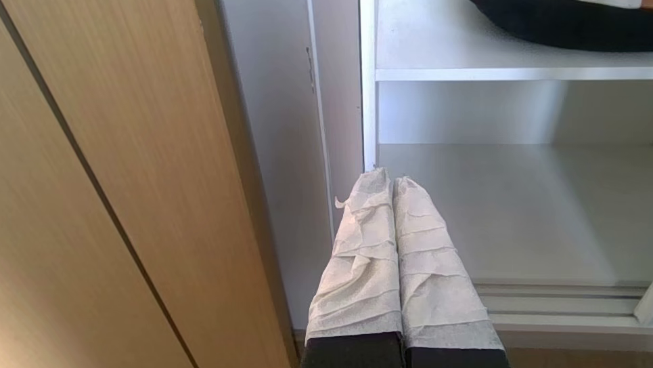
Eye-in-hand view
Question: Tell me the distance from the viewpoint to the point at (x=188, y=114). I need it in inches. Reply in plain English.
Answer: Measured from the camera, the point at (x=188, y=114) is 16.4 inches away.

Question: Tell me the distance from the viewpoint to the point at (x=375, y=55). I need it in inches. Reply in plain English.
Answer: Measured from the camera, the point at (x=375, y=55) is 25.2 inches away.

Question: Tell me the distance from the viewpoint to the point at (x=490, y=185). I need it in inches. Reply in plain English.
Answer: Measured from the camera, the point at (x=490, y=185) is 43.9 inches away.

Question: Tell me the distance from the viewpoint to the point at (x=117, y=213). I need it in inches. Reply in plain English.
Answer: Measured from the camera, the point at (x=117, y=213) is 20.0 inches away.

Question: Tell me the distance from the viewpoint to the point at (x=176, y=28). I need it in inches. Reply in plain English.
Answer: Measured from the camera, the point at (x=176, y=28) is 14.3 inches away.

